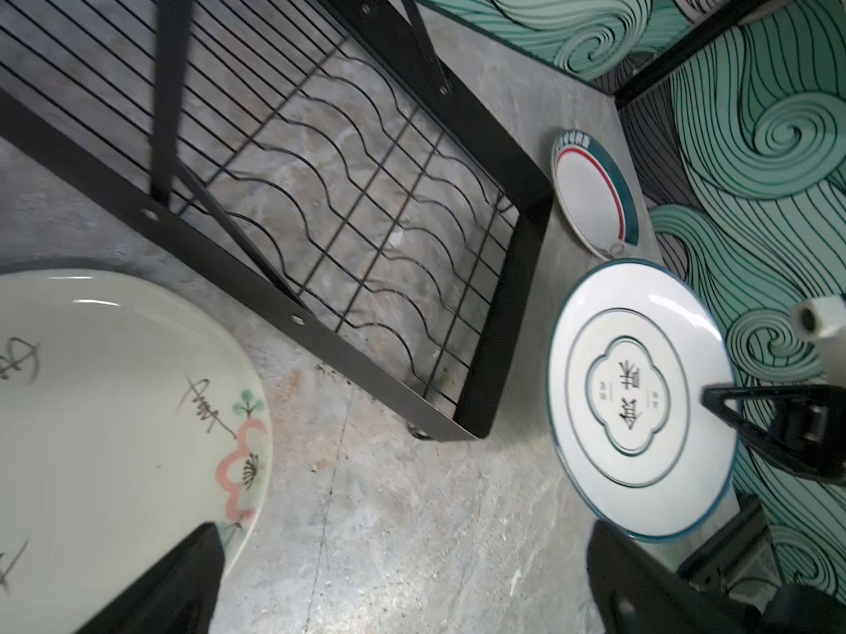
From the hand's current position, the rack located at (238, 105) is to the left.
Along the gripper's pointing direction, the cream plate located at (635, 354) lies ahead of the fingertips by 20.1 centimetres.
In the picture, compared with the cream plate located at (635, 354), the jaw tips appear lower.
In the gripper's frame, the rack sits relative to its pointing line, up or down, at 9.5 centimetres up.
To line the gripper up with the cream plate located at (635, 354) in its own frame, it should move 19.1 centimetres right and 7.4 centimetres down.
